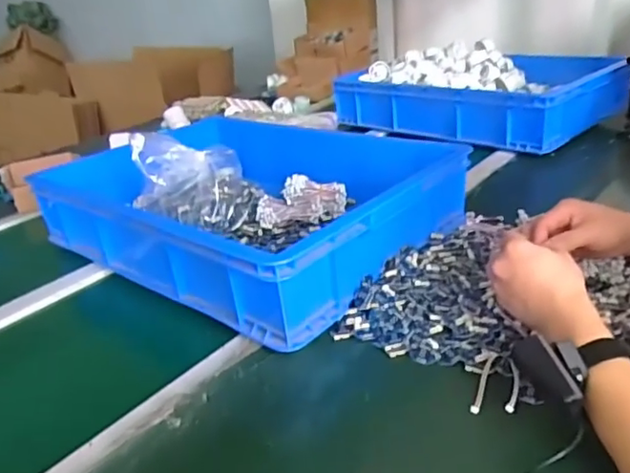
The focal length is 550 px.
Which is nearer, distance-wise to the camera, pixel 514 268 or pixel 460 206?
pixel 514 268

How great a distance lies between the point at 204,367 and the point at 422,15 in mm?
1826

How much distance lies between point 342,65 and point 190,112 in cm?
52.7

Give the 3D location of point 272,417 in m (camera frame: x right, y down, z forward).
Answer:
(-0.041, 0.174, 0.534)

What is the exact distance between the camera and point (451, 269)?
72.3 cm

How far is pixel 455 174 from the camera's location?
0.781 meters

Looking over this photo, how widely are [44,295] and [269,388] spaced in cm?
44.2

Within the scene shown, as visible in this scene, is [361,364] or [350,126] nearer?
[361,364]

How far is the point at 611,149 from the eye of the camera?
3.757ft

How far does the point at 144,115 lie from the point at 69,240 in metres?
1.584

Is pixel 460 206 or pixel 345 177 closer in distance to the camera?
pixel 460 206

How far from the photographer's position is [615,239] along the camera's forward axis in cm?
62.3

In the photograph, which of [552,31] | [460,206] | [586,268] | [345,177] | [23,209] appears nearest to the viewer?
[586,268]

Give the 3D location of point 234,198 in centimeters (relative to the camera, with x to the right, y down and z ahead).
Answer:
(-12.8, -6.1, 87.8)

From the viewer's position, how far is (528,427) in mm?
498

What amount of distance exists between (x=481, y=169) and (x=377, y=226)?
18.67 inches

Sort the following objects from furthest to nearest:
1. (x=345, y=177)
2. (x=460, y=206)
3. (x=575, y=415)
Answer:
1. (x=345, y=177)
2. (x=460, y=206)
3. (x=575, y=415)

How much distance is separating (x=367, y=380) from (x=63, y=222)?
586 millimetres

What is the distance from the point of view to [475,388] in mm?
543

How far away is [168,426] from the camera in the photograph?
1.706ft

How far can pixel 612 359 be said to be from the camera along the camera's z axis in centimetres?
44.1

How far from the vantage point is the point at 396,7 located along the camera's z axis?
6.822 ft

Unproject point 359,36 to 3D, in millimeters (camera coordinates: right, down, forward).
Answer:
(156, -699, 1940)
